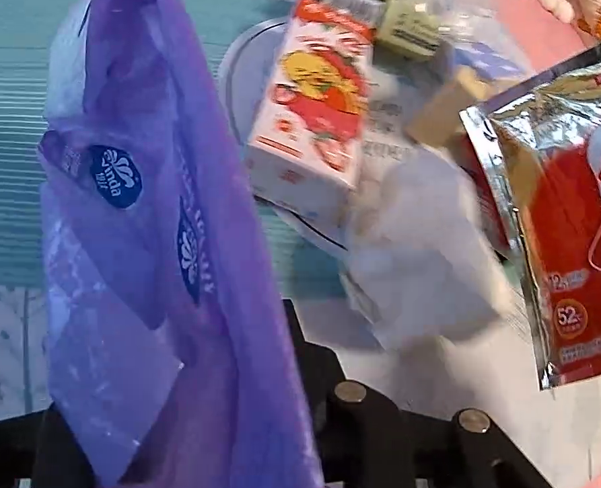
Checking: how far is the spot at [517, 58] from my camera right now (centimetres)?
42.0 cm
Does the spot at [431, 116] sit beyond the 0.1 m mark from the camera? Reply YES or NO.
YES
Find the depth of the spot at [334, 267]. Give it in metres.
0.208 m
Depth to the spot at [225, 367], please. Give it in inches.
2.8 in
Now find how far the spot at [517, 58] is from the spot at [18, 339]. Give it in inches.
21.4 in
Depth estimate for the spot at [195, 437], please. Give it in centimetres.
6.9 cm
